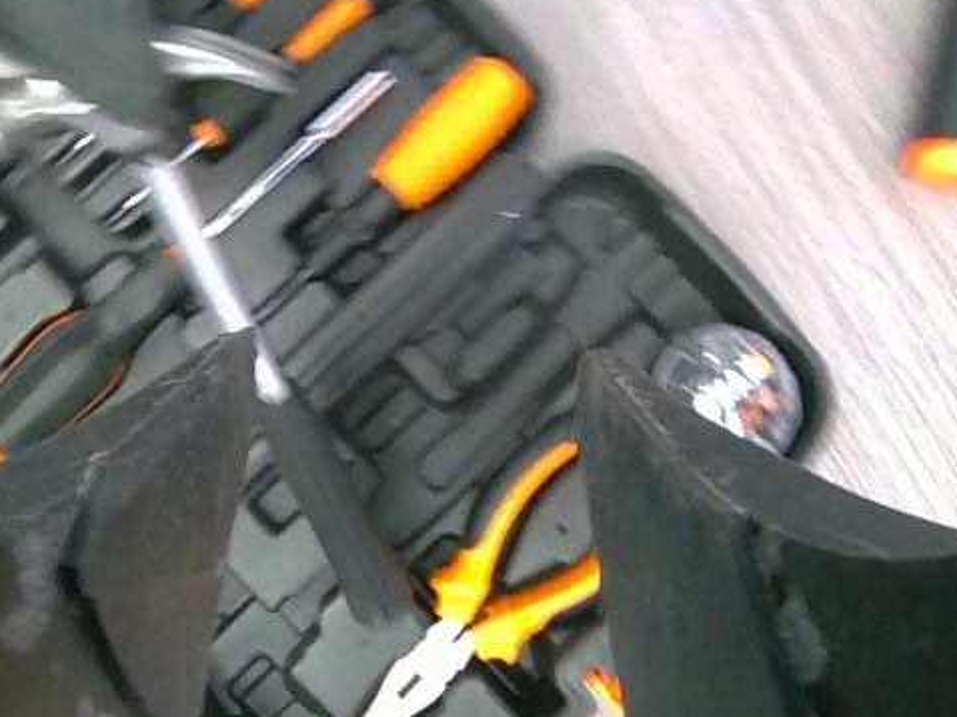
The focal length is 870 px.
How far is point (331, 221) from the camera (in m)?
0.321
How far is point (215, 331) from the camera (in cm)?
31.4
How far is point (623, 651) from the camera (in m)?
0.115
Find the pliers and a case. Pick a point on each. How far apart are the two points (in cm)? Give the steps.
Pliers: pixel (487, 627), depth ≈ 30.5 cm
Case: pixel (547, 267), depth ≈ 32.8 cm
Offset across the image ≈ 12.9 cm
Depth offset = 32.8 − 30.5 = 2.3 cm
Distance = √(offset across the image² + depth offset²) = √(12.9² + 2.3²) = 13.1 cm
